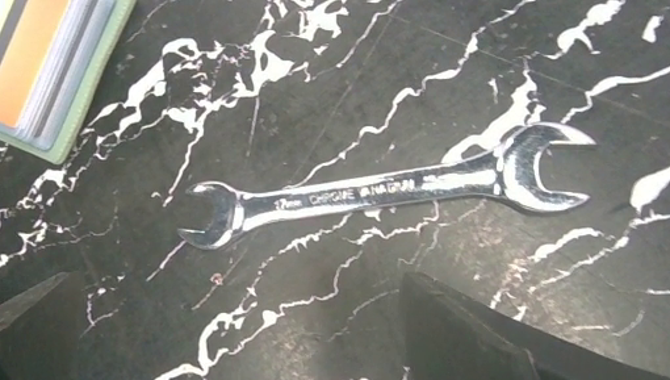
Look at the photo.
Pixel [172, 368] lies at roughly 0.27 m from the camera.
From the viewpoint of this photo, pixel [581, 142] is 0.25 m away.
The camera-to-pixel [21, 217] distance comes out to 0.30 m.
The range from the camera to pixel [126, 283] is 0.28 m.
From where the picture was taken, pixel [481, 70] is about 0.26 m away.
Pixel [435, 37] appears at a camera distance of 0.27 m.
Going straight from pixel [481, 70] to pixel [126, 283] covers 0.20 m.
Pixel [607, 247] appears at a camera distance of 0.24 m.
